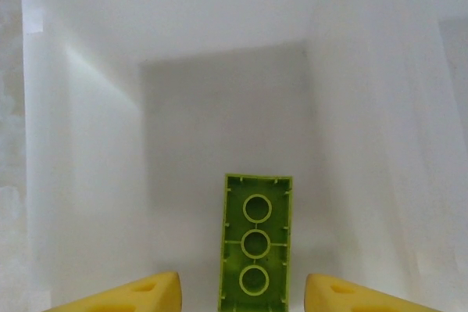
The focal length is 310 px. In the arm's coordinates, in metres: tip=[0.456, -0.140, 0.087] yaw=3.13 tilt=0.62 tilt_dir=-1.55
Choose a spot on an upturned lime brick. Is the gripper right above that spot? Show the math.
Upturned lime brick: at (255, 256)
Where the gripper would land: (244, 268)
Error right in the image ≈ 0.005 m
Error up in the image ≈ 0.005 m
Image right, in the arm's axes = (cos(yaw), sin(yaw)) = (cos(3.13), sin(3.13)) = (-1.000, 0.012)
Image up, in the arm's axes = (-sin(yaw), cos(yaw)) = (-0.012, -1.000)
Move = error right · image right + error up · image up = 0.005 · (-1.000, 0.012) + 0.005 · (-0.012, -1.000) = (-0.005, -0.005) m
New position = tip + move = (0.456, -0.140) + (-0.005, -0.005) = (0.451, -0.145) m
Length of the move = √((-0.005)² + (-0.005)²) = 0.007 m
Lined up (within 0.02 m)? 0.007 < 0.02, so yes
